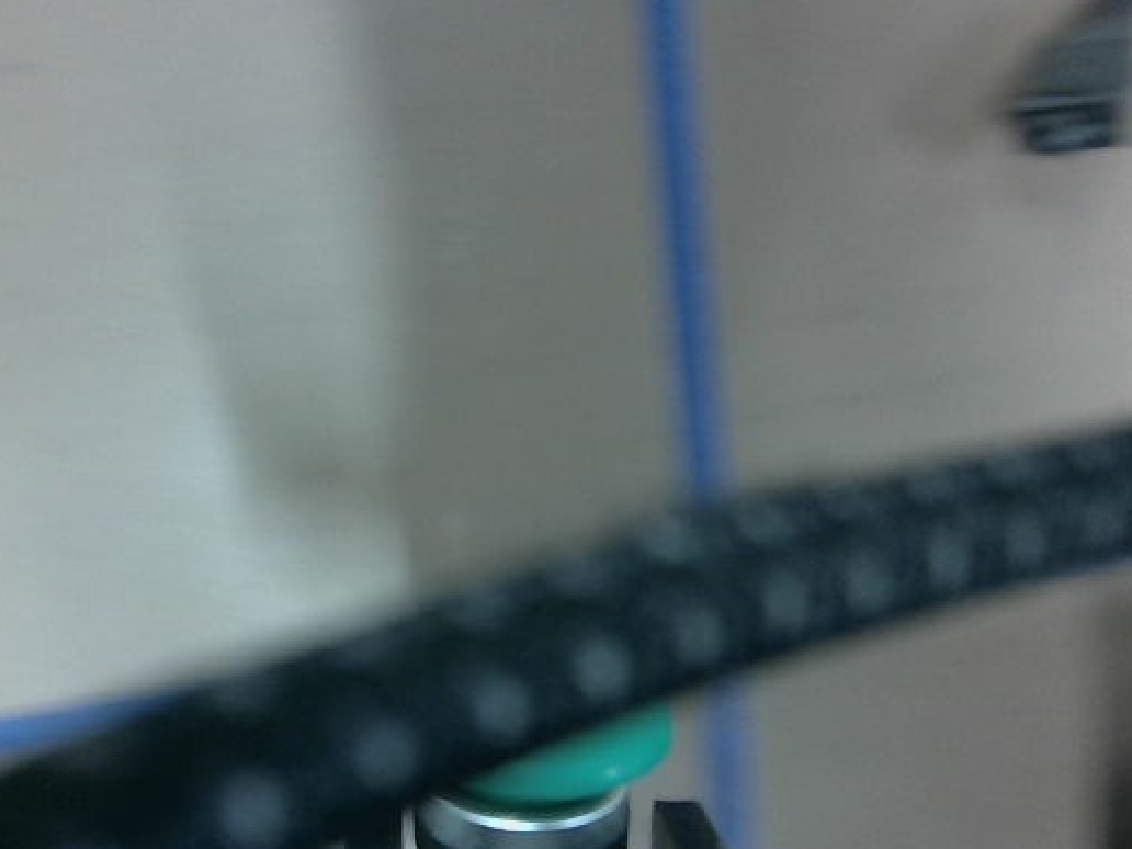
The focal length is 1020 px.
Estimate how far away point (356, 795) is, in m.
0.124
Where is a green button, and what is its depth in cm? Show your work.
Location: (613, 755)
Endpoints: (497, 802), (672, 732)
Size in the image = sqrt((672 - 497)**2 + (802 - 732)**2) = 188 px
Physical size ~ 2.4 cm
Depth = focal length * physical size / size in the image = 1020 * 2.4 / 188 = 13.0 cm
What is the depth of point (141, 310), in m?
0.230
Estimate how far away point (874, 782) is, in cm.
26.1
